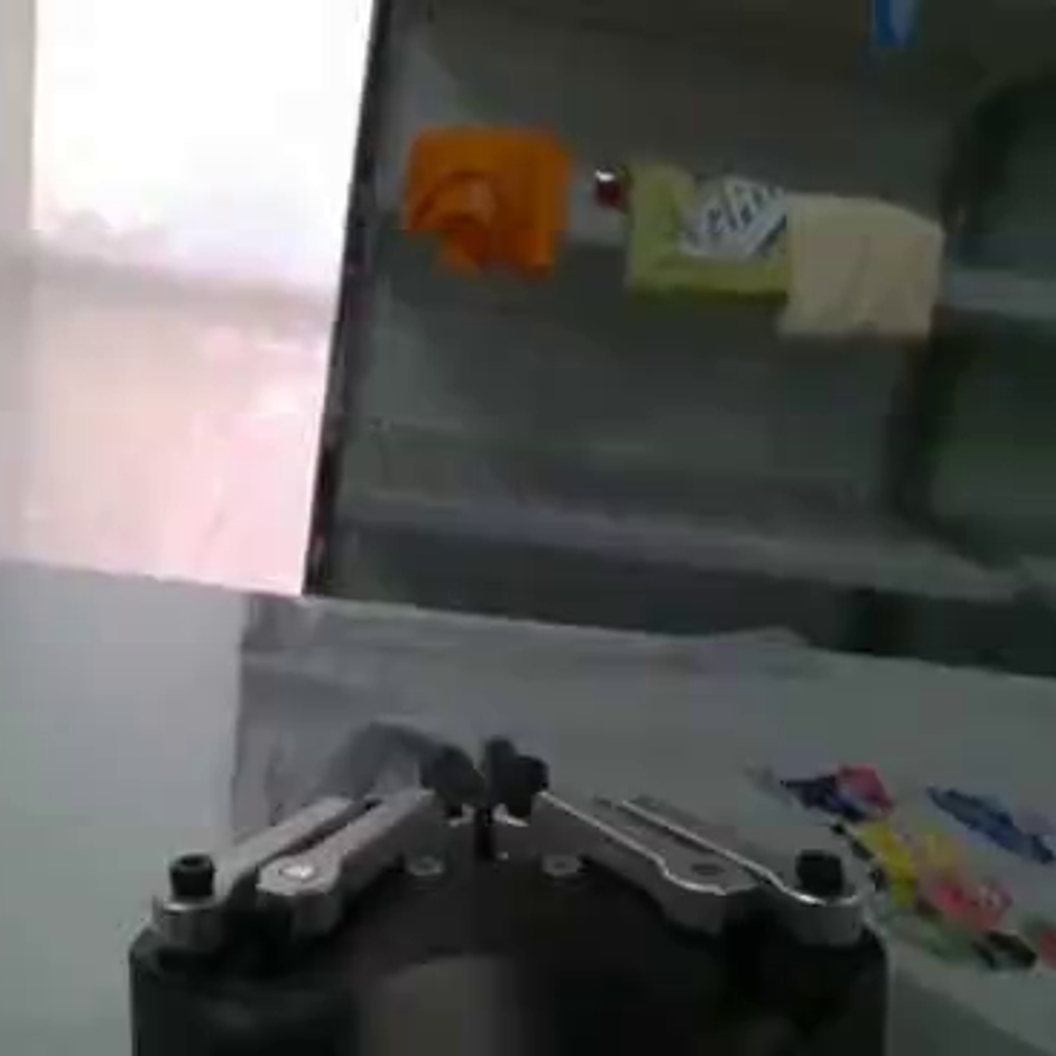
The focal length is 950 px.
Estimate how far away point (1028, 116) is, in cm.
133.8
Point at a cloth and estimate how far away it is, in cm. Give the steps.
Pixel: (489, 173)
Edges: (406, 195), (567, 204)
Size in the image = √((567 - 406)² + (204 - 195)²) = 161 px
True size ≈ 18.1 cm
Distance from the camera = focal length · true size / size in the image = 950 · 18.1 / 161 = 106.8 cm
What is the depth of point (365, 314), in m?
1.46
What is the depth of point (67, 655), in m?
0.49
